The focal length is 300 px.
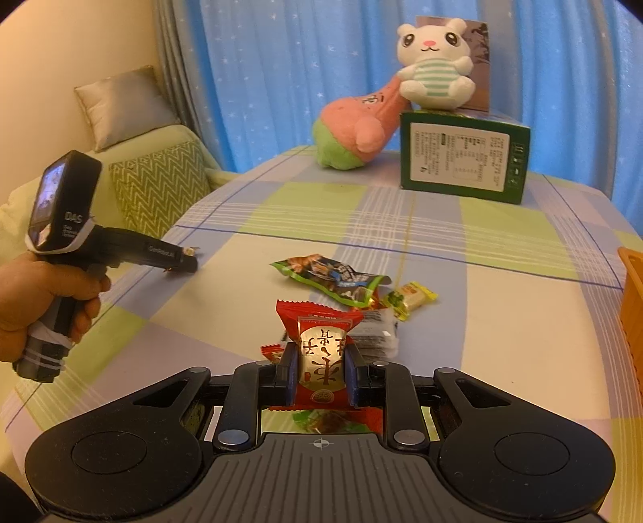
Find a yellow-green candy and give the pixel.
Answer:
(410, 298)

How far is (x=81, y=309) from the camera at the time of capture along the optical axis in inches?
7.63

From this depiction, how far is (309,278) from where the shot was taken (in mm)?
280

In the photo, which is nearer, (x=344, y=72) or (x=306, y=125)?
(x=344, y=72)

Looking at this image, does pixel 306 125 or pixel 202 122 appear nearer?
pixel 306 125

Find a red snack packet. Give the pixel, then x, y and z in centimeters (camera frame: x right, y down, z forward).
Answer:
(319, 334), at (-0.1, 2.4, 13.0)

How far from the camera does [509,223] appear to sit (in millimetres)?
347

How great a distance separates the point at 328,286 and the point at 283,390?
184 mm

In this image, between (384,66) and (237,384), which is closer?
(237,384)

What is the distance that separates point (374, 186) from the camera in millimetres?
464

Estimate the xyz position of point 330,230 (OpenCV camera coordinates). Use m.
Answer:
(0.012, -0.059, 0.369)

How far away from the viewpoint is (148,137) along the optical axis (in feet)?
3.382

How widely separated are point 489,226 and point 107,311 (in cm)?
48.7

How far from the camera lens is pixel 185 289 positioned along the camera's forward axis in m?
0.309

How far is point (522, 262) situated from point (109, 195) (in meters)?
1.290

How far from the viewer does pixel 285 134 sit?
1.047 m

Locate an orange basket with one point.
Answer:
(632,306)

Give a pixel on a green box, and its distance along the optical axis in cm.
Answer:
(462, 161), 38.5 cm

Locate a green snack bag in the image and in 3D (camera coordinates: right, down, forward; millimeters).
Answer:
(333, 277), at (11, -1, 268)

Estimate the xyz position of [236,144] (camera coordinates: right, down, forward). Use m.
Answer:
(-0.375, -0.600, 1.221)

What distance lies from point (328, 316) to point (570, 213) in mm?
481

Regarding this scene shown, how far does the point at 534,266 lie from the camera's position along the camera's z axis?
276mm
